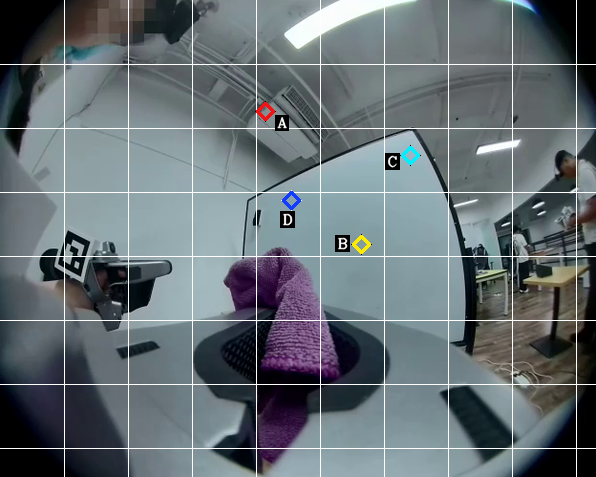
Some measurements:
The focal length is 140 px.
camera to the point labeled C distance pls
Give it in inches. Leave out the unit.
18.3
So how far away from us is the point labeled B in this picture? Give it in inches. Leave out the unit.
21.6
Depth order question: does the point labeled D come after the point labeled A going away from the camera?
Nope.
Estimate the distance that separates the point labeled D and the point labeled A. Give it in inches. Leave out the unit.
54.9
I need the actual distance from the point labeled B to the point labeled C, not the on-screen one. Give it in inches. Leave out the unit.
17.3
